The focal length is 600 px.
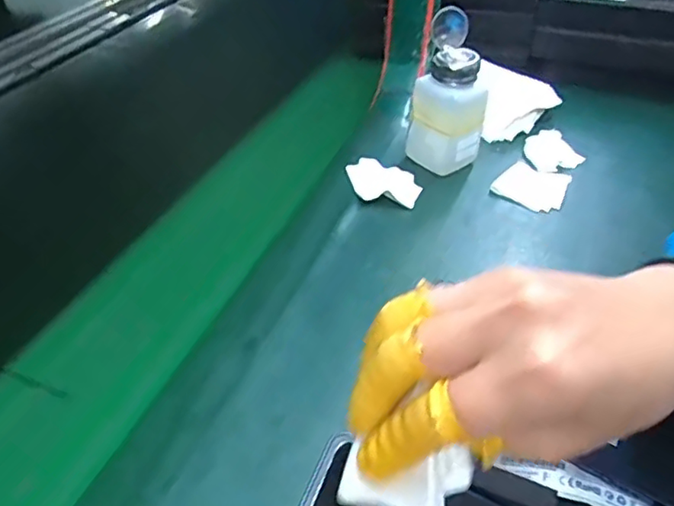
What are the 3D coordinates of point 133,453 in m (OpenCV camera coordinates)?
(-0.112, 0.111, 0.330)

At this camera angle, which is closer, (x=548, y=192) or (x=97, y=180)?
(x=548, y=192)

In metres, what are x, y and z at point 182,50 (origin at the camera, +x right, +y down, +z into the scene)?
(-0.199, -0.261, 0.770)

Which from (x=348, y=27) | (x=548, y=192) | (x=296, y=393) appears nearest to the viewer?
(x=296, y=393)

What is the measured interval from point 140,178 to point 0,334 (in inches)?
10.51

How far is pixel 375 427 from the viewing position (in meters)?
0.230

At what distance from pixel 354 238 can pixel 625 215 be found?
23.6cm

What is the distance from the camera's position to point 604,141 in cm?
59.1

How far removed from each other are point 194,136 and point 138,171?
3.54 inches

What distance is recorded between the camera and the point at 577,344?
0.199 meters

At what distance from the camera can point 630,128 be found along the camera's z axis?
2.001 feet

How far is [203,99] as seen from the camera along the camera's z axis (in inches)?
31.61

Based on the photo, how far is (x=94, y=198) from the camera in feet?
2.615

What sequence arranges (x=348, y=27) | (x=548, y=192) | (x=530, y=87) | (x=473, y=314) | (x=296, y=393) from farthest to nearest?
(x=348, y=27) > (x=530, y=87) > (x=548, y=192) > (x=296, y=393) > (x=473, y=314)

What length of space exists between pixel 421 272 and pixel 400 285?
0.022 m

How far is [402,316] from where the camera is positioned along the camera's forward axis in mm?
226

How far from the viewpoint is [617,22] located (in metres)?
0.648

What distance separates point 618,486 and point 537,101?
45.4 cm

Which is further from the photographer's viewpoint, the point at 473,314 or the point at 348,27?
the point at 348,27

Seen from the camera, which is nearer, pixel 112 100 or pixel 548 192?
pixel 548 192

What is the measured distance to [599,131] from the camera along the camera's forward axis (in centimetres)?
59.9

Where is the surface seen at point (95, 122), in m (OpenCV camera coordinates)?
(-0.313, -0.170, 0.777)

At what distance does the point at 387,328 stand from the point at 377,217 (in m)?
0.277
